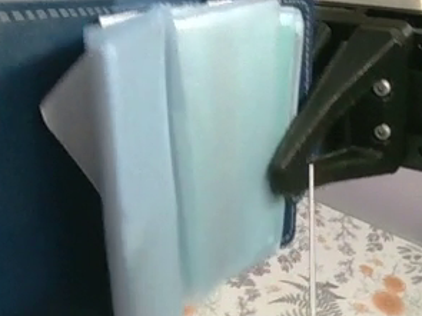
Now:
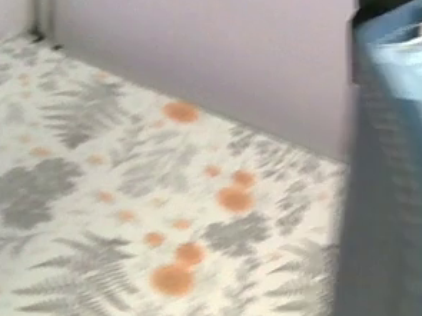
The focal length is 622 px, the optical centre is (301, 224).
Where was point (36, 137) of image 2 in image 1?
hidden
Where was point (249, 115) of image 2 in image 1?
hidden
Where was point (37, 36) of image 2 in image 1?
hidden
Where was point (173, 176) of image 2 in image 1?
hidden
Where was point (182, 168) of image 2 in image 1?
hidden
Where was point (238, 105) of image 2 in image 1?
hidden
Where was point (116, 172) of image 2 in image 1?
hidden
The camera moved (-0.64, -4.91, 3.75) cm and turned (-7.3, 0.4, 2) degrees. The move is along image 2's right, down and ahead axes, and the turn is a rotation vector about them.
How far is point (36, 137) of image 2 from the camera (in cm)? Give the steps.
Same point in image 1: hidden, so can't triangulate
Depth by eye ≈ 70.0 cm
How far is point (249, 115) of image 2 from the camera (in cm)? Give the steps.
Same point in image 1: hidden, so can't triangulate
Depth by eye ≈ 90.1 cm
